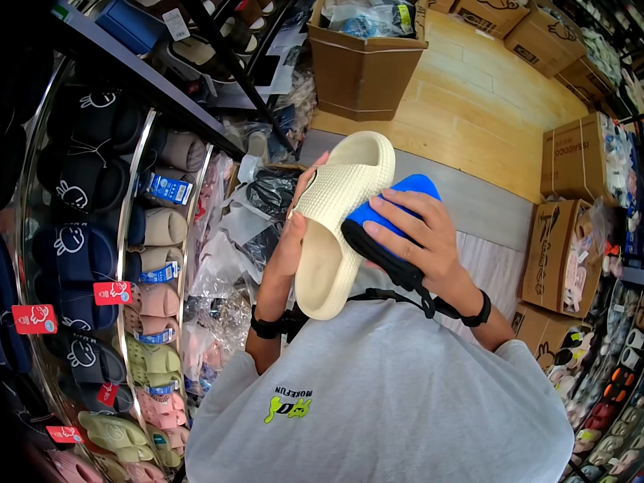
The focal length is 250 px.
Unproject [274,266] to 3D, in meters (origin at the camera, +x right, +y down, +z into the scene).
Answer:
(-0.067, 0.034, 0.339)

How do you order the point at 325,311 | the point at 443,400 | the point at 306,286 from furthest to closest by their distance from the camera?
the point at 306,286 → the point at 325,311 → the point at 443,400

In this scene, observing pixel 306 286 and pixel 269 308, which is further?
pixel 269 308

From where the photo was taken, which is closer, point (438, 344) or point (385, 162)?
point (385, 162)

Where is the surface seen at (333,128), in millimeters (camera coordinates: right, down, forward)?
(60, -734, 1488)

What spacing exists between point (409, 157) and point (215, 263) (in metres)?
1.353

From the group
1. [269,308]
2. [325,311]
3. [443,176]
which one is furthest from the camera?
[443,176]

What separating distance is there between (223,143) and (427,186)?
1.919ft

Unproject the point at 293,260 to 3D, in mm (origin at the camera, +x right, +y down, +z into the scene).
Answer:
(-35, 23, 304)

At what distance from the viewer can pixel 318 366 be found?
27.7cm

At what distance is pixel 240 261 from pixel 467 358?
633 mm

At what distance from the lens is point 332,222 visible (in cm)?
24.8

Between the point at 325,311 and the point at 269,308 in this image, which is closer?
the point at 325,311

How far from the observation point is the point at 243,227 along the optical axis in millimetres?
675

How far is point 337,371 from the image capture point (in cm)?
26.0

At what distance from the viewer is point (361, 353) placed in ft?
0.922

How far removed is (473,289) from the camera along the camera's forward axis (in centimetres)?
31.1

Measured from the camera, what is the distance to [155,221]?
549 millimetres

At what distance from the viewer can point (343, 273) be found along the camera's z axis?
0.283 meters

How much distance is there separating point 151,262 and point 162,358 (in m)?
0.313

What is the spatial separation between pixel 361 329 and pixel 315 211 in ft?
0.633

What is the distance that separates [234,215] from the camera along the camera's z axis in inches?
26.63

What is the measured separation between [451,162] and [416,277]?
156.6 cm
